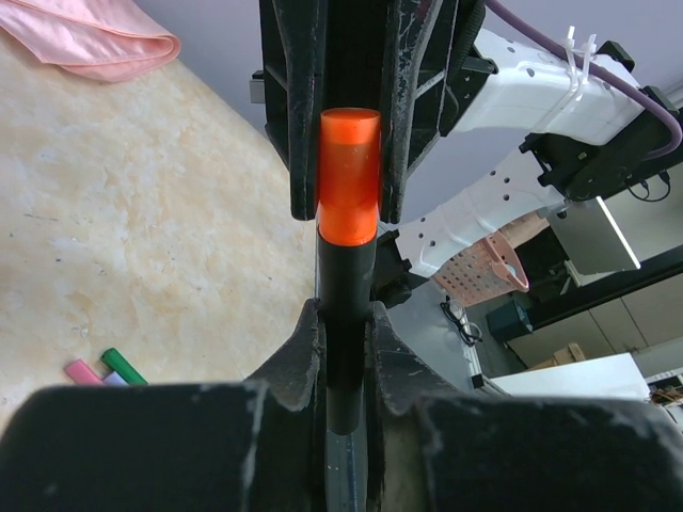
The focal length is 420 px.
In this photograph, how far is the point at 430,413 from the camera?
0.129 ft

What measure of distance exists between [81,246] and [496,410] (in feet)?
1.317

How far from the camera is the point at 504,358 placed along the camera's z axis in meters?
4.145

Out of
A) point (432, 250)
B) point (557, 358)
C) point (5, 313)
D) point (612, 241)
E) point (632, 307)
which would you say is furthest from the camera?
point (632, 307)

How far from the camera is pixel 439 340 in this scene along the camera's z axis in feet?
2.907

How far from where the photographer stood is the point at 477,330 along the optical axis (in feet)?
3.468

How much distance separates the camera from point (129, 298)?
0.369m

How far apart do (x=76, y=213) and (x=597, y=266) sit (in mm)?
1126

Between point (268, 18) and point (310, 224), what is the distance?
0.554 metres

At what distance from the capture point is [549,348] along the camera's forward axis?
4227 millimetres

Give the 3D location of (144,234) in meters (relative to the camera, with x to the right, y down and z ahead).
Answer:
(-0.202, -0.023, 0.414)

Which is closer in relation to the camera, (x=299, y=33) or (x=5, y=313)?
(x=299, y=33)

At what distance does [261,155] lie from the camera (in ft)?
2.213

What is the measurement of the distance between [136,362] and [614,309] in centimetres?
460.2

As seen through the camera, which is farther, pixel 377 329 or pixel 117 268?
pixel 117 268

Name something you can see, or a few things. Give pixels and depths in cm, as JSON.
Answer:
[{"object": "orange cap", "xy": [350, 160], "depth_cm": 9.8}]

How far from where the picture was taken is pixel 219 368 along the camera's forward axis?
1.348ft

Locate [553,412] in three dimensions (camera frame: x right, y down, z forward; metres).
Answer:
(0.016, 0.012, 0.033)
